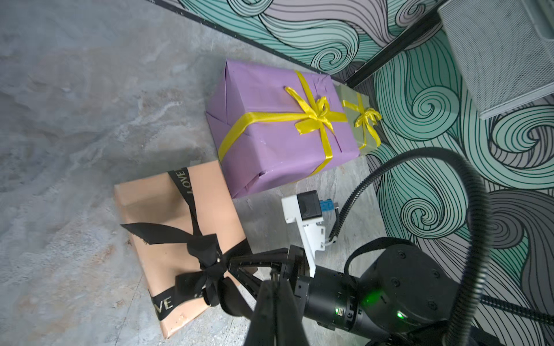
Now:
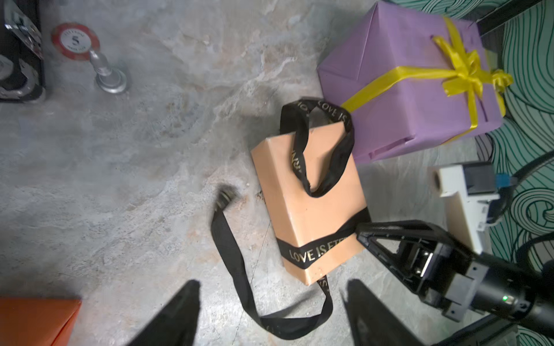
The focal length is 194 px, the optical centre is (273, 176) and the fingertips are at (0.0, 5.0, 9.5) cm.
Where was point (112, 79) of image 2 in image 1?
out of view
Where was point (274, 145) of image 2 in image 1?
[123, 190]
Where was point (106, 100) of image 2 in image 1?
out of view
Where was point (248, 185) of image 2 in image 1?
[115, 233]
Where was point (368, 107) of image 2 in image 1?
[234, 147]
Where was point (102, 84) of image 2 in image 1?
out of view
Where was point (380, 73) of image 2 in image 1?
[237, 118]
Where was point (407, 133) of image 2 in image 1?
[260, 169]
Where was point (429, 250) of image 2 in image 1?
[278, 272]
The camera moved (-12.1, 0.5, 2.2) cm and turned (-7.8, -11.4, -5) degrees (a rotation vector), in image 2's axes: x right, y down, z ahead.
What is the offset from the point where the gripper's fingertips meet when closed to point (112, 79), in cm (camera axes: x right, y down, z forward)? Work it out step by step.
Match in image 1: out of view, so can't triangulate
Estimated depth ≈ 21.0 cm
Right of the camera ≈ -17.4 cm
Down from the camera ≈ -9.9 cm
From the fingertips = (right, down, depth) − fingertips = (-17.4, -9.9, 21.0) − (0.0, 5.0, 9.5) = (-17.4, -14.9, 11.5) cm
Would the fingertips close on that exact spot? no
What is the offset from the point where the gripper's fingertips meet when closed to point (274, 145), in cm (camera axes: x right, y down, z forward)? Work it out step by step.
Match in image 1: (123, 190)
Lens distortion: small
Corrected for the turn = (123, 190) rotated by (7.8, 11.4, 5) degrees = (177, 153)
Disparity in x = 177 − 274 = -97 px
Pixels from centre = 177 − 273 = -96 px
Depth = (focal length × move right − pixels from centre × move ahead) / disparity = (194 × (-12.1) − (-96) × 2.2) / (-97) = (-2347.4 − (-211.2)) / (-97) = -2136.2 / (-97) = 22.0 cm
Right of the camera ≈ 0.2 cm
Down from the camera ≈ -3.4 cm
From the fingertips = (right, down, depth) − fingertips = (0.2, -3.4, 22.0) − (0.0, 5.0, 9.5) = (0.2, -8.4, 12.5) cm
Would the fingertips close on that exact spot? no
